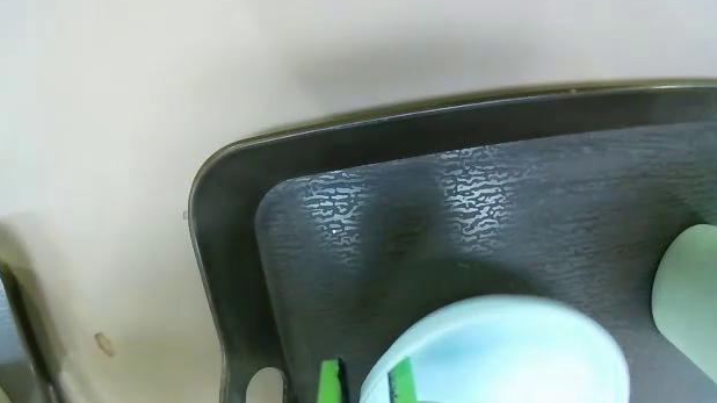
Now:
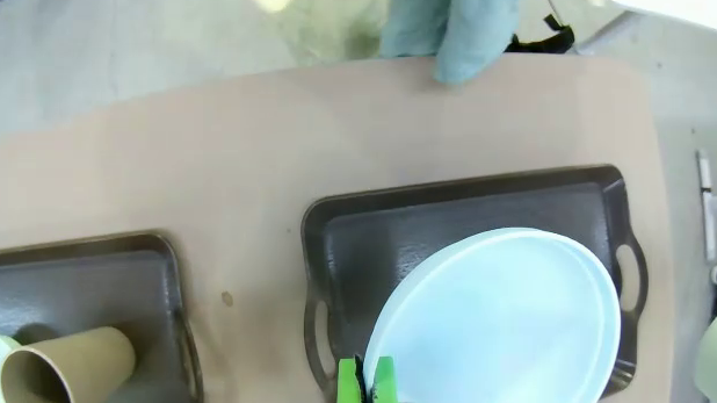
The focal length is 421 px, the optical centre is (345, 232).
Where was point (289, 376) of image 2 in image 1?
out of view
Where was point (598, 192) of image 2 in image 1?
out of view
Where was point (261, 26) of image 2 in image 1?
out of view
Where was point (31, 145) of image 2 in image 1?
out of view
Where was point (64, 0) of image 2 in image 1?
out of view
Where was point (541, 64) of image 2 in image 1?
out of view
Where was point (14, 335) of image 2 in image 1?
out of view
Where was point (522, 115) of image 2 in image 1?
out of view
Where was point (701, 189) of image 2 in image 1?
out of view
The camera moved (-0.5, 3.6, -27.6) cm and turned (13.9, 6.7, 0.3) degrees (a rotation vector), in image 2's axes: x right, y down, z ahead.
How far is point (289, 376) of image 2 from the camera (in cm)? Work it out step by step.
In image 1: out of view, so can't triangulate
Depth by eye ~ 43.6 cm
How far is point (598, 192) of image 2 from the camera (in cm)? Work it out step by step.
In image 1: out of view, so can't triangulate
Depth by eye ~ 45.8 cm
